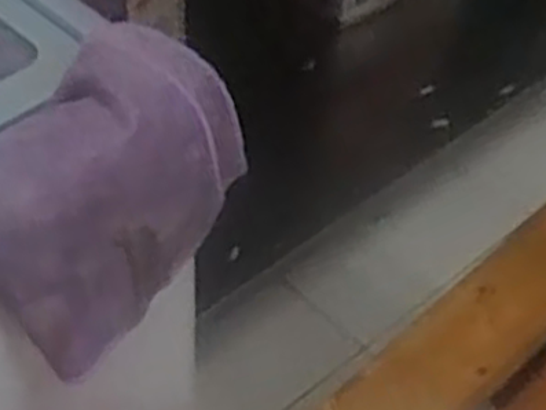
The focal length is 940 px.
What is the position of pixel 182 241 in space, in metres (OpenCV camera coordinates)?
(-0.050, 0.020, 0.514)

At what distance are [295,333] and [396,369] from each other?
0.528 metres

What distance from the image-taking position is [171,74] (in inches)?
19.68

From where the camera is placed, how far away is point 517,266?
34.89 inches

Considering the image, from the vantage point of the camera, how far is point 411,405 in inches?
30.55

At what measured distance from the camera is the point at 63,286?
1.525 ft

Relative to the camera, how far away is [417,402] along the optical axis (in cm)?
77.8

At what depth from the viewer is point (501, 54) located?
1767mm

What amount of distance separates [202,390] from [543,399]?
1.738ft

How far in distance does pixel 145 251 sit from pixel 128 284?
20 millimetres

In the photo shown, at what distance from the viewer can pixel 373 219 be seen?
56.28 inches

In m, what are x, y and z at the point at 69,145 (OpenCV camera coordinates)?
(-0.100, -0.030, 0.456)

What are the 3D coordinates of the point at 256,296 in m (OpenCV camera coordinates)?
(-0.022, 0.124, 1.279)

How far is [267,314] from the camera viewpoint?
50.70 inches

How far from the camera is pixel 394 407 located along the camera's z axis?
77.3 cm
